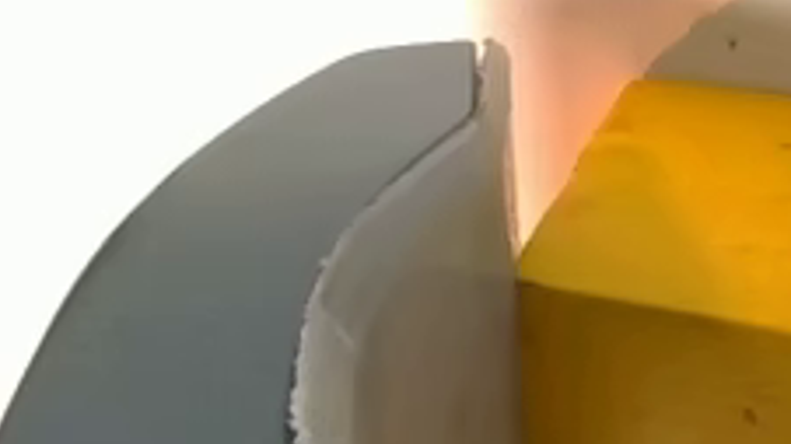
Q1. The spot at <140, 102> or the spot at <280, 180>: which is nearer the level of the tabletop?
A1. the spot at <140, 102>

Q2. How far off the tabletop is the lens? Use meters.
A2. around 0.13 m

